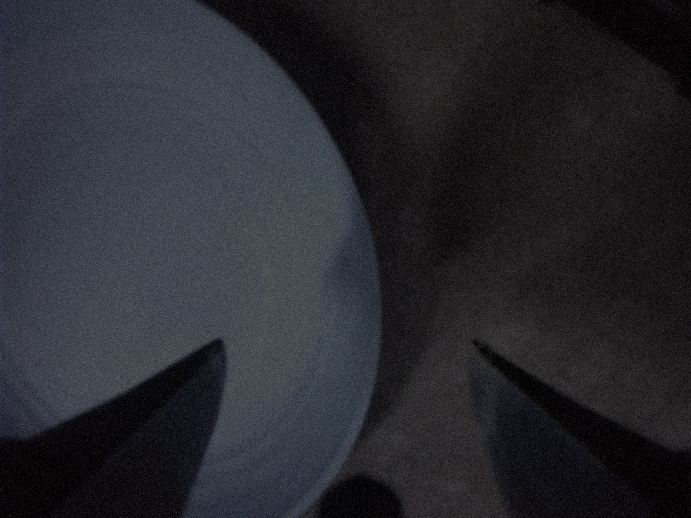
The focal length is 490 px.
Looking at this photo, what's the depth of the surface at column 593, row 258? Around 0.148 m.
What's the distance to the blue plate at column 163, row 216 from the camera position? Estimated at 0.175 m.
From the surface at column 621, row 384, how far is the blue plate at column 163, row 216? About 0.163 m apart.
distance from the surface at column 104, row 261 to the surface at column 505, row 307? Roughly 0.147 m in a straight line.
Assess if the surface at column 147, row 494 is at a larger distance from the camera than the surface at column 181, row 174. No
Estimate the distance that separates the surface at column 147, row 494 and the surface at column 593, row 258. Somewhere around 0.132 m.
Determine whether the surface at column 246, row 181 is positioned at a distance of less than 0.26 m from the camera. Yes
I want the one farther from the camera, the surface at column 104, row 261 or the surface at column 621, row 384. The surface at column 104, row 261 is deeper.
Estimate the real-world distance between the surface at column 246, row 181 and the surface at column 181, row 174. roughly 0.025 m
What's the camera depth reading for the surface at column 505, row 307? Somewhere near 0.157 m.
